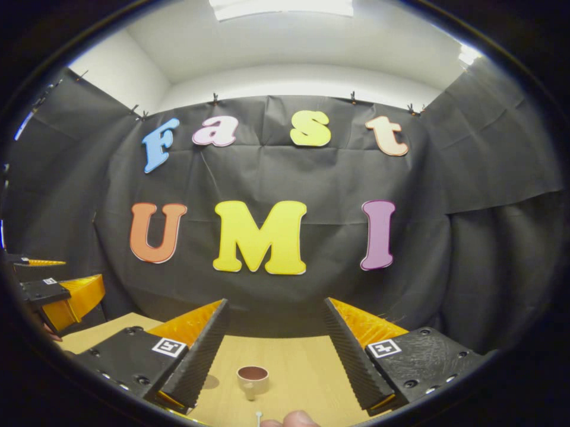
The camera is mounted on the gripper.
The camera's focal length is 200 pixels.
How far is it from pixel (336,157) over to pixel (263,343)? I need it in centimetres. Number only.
93.6
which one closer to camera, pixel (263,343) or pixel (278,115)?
pixel (263,343)
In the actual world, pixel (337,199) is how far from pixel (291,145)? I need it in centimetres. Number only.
35.2
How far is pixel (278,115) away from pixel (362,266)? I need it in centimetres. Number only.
87.9
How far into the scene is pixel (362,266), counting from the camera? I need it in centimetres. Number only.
64.6
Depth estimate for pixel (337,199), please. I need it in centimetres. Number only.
72.9
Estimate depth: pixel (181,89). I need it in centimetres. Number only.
103.1
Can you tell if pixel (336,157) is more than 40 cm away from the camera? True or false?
true
